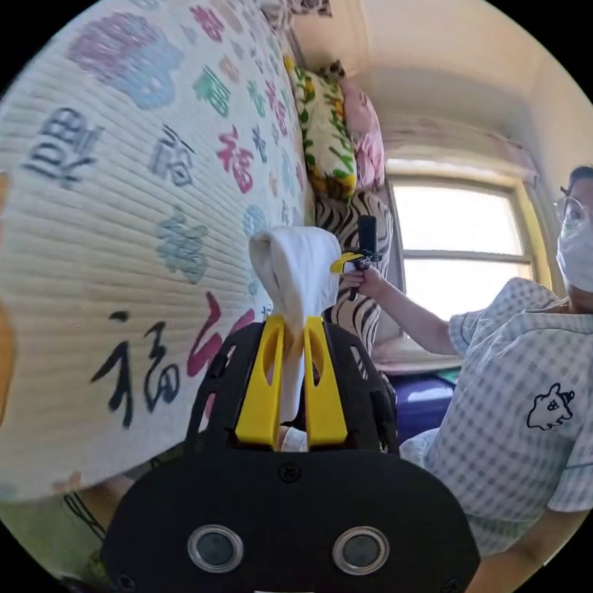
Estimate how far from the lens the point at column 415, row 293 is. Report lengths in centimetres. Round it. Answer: 139
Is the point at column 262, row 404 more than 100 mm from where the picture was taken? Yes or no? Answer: No.
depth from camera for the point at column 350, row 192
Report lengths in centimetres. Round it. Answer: 108
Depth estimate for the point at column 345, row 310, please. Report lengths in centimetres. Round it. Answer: 80
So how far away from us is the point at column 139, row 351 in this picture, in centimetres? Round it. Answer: 14
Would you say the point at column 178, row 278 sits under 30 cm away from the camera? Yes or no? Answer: Yes.
